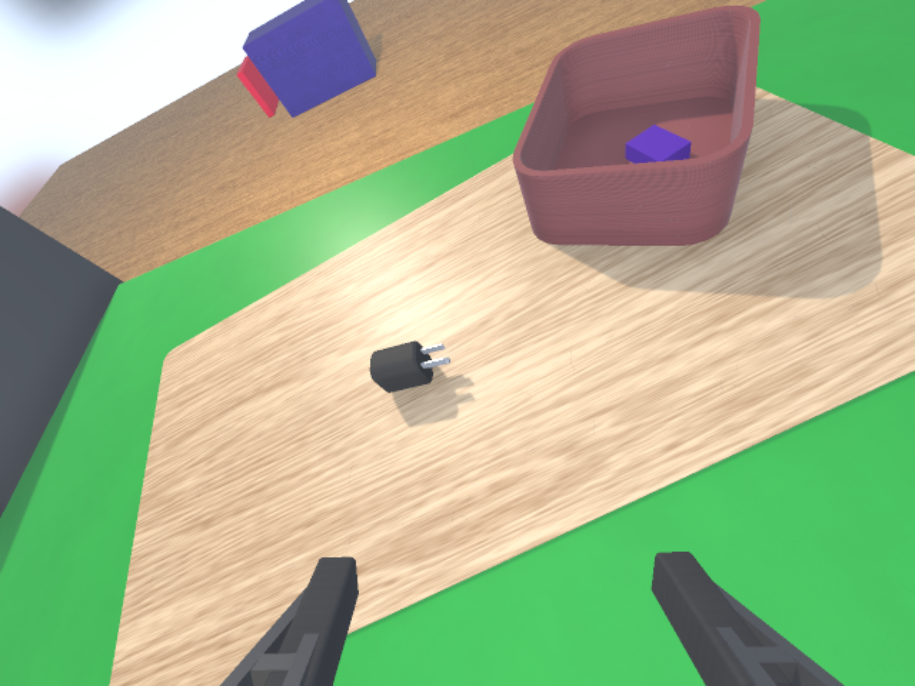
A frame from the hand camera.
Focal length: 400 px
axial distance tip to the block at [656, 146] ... 28.9cm
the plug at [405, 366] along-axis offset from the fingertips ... 20.5cm
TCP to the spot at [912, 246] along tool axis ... 17.2cm
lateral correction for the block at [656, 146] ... right: 15.8cm
